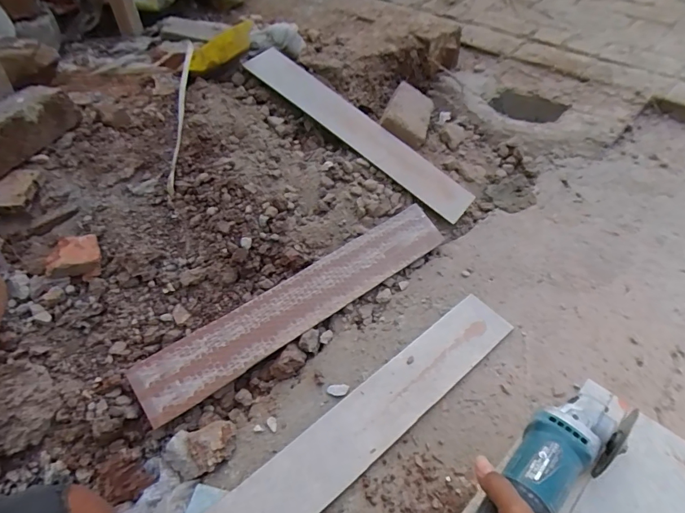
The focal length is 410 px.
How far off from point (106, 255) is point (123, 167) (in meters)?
0.170

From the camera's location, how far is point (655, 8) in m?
1.387

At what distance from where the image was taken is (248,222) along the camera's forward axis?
2.536 ft

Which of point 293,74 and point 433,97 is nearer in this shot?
point 293,74

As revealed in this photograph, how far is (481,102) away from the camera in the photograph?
112.9cm

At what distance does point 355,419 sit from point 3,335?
1.715ft

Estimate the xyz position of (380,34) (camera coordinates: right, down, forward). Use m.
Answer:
(0.107, -0.635, 1.182)

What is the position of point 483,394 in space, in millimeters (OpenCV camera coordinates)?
(219, 214, 642)

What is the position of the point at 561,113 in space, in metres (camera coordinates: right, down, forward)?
(0.600, -0.394, 1.137)

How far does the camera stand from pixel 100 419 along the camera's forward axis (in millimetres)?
592

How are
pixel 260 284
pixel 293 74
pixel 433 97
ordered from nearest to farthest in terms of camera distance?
pixel 260 284, pixel 293 74, pixel 433 97

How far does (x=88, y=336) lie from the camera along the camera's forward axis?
0.638 m

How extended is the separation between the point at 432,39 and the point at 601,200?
61.3 centimetres

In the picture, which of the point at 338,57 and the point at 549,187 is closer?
the point at 549,187

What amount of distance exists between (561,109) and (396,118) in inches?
20.92

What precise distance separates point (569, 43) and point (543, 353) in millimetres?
1070

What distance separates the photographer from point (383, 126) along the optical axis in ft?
3.117

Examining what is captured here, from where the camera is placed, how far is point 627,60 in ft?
3.936

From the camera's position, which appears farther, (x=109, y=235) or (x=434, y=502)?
(x=109, y=235)

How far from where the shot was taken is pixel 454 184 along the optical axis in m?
0.894

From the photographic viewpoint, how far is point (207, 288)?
71.6 centimetres

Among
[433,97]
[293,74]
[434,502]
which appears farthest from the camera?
[433,97]

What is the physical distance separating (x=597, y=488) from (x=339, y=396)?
0.348m
